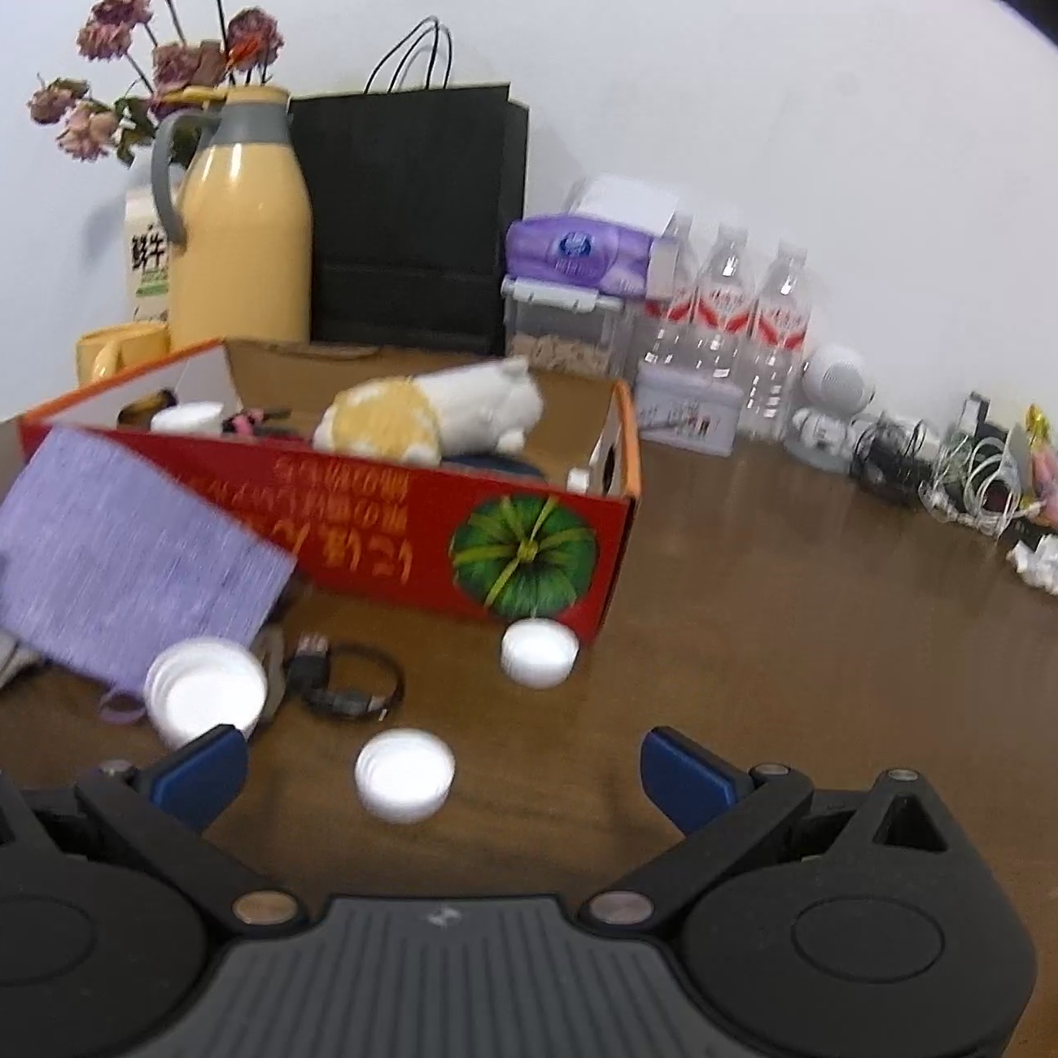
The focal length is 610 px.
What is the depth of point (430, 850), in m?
0.169
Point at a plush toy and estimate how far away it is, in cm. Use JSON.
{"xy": [419, 420], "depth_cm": 27.8}
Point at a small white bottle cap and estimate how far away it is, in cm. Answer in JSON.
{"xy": [401, 769], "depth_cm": 18.3}
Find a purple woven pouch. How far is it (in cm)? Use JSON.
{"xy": [98, 563], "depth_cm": 21.9}
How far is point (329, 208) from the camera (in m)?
0.533
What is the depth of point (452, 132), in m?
0.453
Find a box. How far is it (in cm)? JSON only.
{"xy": [383, 531], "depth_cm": 24.9}
